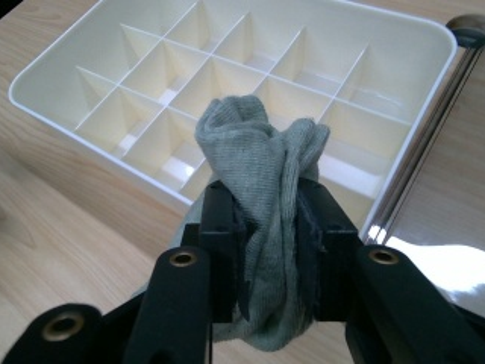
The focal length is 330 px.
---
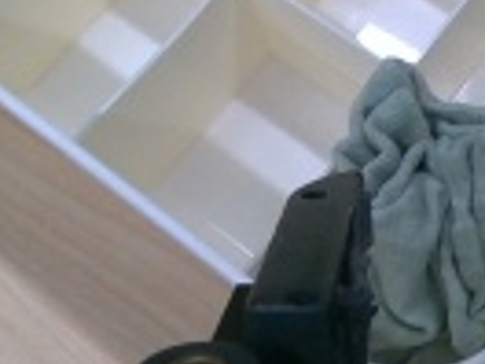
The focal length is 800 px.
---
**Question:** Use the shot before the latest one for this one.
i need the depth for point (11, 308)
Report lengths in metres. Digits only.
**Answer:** 0.257

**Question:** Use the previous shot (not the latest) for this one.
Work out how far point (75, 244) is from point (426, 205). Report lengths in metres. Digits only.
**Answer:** 0.283

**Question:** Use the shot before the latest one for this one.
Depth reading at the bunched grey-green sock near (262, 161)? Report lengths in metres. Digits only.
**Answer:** 0.088

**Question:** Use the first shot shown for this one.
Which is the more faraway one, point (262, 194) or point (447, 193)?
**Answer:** point (447, 193)

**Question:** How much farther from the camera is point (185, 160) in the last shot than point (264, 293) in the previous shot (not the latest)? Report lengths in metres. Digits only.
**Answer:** 0.172

